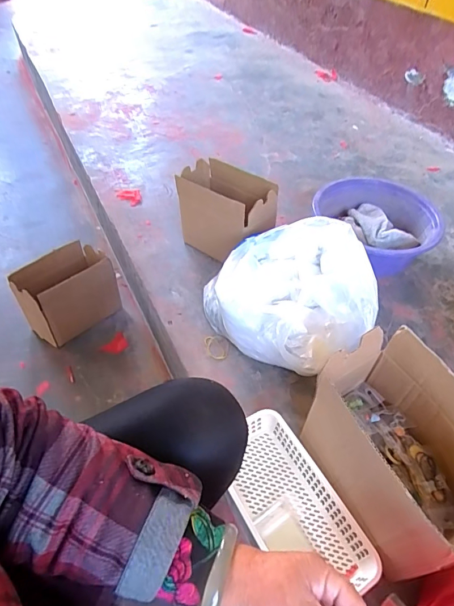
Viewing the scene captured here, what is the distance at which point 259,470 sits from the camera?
0.630 metres

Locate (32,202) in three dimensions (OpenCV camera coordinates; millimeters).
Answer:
(-697, -361, 1433)

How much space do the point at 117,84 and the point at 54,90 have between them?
342 millimetres

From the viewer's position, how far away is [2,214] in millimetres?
1393

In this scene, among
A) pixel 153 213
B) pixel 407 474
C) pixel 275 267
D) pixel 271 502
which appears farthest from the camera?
pixel 153 213

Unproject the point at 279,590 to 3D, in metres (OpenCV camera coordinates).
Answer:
(0.037, 0.202, 0.274)

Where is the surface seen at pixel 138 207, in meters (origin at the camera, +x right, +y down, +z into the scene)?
(-0.243, -0.261, 1.088)

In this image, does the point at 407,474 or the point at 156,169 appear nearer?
the point at 407,474

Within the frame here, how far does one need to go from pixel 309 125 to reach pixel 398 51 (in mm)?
406

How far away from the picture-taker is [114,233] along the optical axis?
3.427 feet

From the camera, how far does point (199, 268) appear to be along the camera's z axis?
927 mm

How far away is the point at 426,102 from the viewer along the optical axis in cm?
139.1

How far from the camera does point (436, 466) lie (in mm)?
532

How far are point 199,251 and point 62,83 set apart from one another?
138.6 cm

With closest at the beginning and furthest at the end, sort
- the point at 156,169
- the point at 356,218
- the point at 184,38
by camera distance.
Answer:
the point at 356,218 → the point at 156,169 → the point at 184,38

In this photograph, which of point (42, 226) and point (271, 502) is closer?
point (271, 502)

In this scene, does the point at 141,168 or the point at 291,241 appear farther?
the point at 141,168

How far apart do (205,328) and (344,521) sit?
421mm

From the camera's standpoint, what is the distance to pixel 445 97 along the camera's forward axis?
4.250 ft

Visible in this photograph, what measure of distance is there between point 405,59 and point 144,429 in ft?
5.208

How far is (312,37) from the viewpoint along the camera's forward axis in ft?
5.812

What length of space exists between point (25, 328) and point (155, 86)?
110.8 centimetres

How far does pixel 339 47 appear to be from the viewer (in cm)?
162.1
